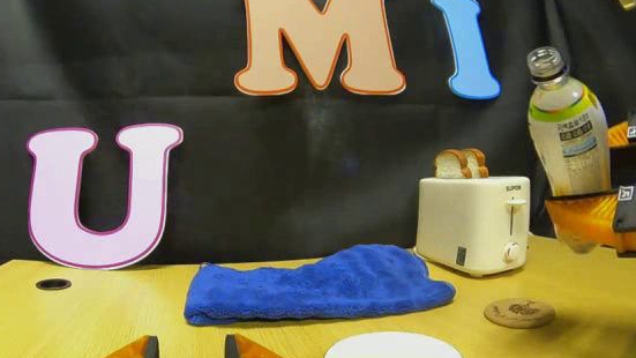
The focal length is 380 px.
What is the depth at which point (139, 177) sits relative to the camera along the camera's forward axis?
56.8 centimetres

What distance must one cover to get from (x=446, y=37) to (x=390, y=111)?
10.86 inches

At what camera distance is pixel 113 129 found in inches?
22.22

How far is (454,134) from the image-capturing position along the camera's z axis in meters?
0.765

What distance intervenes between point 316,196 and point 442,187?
0.227 m

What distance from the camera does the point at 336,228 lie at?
68.7 cm

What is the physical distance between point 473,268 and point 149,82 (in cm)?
62.9

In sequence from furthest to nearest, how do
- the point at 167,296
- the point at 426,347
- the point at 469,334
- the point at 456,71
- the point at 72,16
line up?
the point at 456,71, the point at 72,16, the point at 167,296, the point at 469,334, the point at 426,347

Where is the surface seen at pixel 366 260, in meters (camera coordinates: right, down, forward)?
(0.069, 0.119, 0.478)

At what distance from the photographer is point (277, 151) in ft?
2.127

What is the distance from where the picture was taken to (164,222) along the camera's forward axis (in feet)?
1.843

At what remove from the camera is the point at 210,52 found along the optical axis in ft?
1.980

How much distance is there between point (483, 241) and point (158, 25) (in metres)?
0.671

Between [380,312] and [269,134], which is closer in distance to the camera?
[380,312]

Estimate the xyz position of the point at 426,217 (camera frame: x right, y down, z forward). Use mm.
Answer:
(202, 77, 657)

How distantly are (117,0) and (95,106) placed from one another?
0.247 metres

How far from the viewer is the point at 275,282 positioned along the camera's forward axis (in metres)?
0.416

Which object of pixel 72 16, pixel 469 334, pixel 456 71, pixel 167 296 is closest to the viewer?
pixel 469 334

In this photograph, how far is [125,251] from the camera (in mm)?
526

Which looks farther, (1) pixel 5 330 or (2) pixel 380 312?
(2) pixel 380 312

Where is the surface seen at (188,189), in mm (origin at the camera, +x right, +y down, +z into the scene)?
(-220, 22, 605)

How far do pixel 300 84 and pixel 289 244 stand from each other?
1.071 feet

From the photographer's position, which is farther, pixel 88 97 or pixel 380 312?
pixel 88 97
